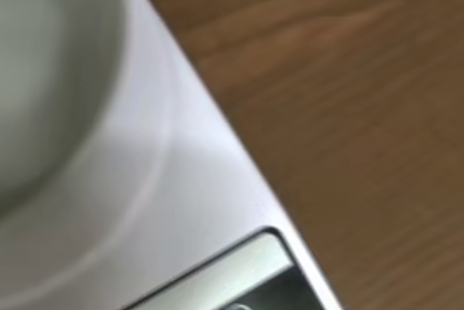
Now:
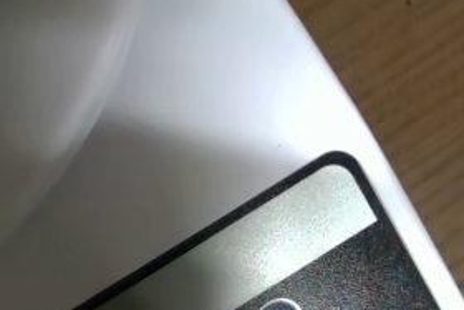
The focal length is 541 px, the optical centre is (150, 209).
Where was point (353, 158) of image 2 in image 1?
[279, 230]
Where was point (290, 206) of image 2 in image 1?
[245, 254]
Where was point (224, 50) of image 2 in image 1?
[211, 172]
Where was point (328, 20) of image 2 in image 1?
[272, 156]
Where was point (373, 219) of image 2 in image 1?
[289, 263]
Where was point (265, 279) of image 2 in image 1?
[232, 293]
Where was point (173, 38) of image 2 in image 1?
[184, 165]
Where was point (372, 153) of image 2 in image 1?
[289, 228]
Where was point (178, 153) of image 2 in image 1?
[186, 224]
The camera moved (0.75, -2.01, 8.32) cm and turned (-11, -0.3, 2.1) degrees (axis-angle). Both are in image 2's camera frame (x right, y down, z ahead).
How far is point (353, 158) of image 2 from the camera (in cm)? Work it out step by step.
Same point in image 1: (279, 230)
Lens distortion: small
Corrected for the turn = (279, 230) rotated by (11, 0.3, -2.1) degrees = (282, 121)
Disparity in x = 282 - 353 = -71 px
Pixels from centre = 282 - 150 = 132 px
Depth = (focal length * move right - pixels from centre * move ahead) / disparity = (541 * 0.75 - 132 * 8.32) / (-71) = (405.75 - 1098.24) / (-71) = -692.49 / (-71) = 9.8 cm
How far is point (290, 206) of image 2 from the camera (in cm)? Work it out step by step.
Same point in image 1: (245, 254)
Lens distortion: small
Corrected for the turn = (245, 254) rotated by (11, 0.3, -2.1) degrees = (248, 146)
Disparity in y = 146 - 206 = -60 px
Pixels from centre = 146 - 209 = -63 px
Depth = (focal length * move down - pixels from centre * move ahead) / disparity = (541 * (-2.01) - (-63) * 8.32) / (-60) = (-1087.41 - (-524.16)) / (-60) = -563.25 / (-60) = 9.4 cm
